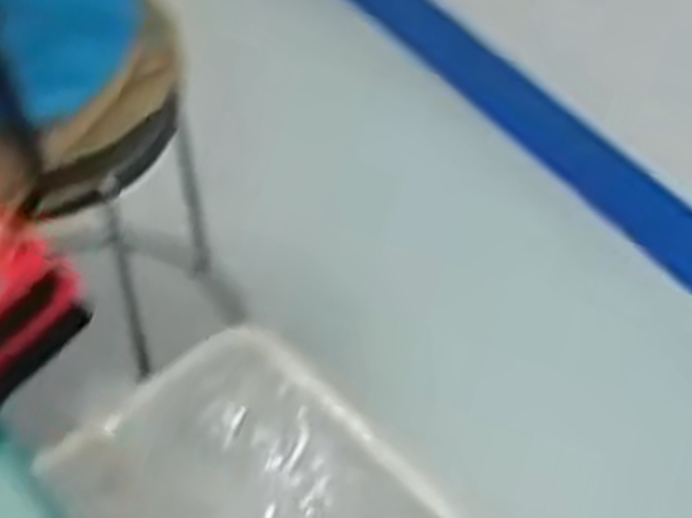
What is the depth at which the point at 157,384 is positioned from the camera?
102.6 cm

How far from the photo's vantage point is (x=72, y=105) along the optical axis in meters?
1.06

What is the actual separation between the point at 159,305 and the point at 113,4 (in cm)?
64.0

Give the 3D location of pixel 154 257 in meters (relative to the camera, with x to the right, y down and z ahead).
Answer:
(-0.247, -0.002, 1.646)

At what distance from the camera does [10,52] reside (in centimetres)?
98.1

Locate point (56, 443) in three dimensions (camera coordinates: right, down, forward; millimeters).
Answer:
(-227, 144, 999)

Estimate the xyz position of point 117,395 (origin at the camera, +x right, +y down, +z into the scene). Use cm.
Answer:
(-18.2, 10.8, 101.8)

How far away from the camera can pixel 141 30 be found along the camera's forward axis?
1.13 meters

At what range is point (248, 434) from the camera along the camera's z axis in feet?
3.31

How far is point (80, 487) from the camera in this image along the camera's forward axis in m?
0.99

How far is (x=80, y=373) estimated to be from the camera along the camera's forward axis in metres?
1.00

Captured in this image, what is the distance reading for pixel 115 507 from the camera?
97.9 cm

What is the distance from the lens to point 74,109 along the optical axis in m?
1.06
